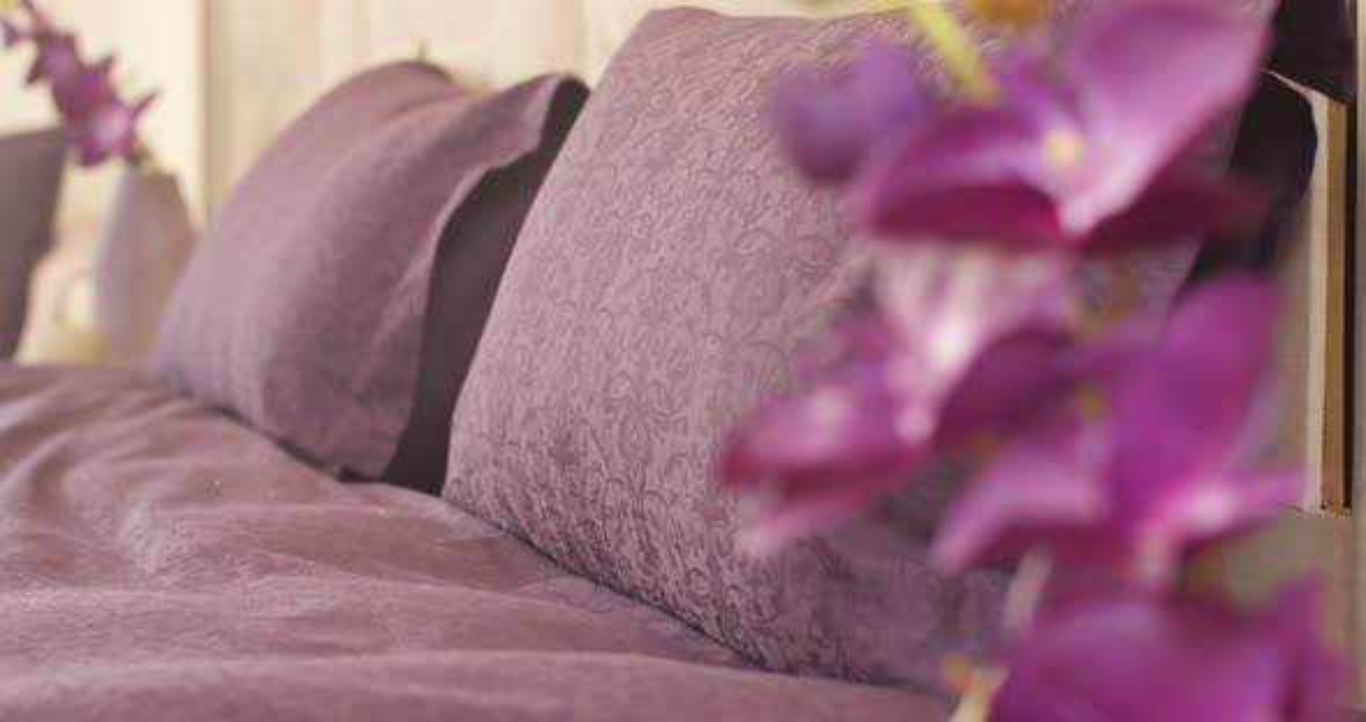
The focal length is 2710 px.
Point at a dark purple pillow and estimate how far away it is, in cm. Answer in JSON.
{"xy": [364, 262], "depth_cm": 310.9}
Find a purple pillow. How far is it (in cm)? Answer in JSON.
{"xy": [686, 357], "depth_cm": 197.2}
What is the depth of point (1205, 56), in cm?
96.3
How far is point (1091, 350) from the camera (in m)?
0.988
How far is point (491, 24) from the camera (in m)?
4.022
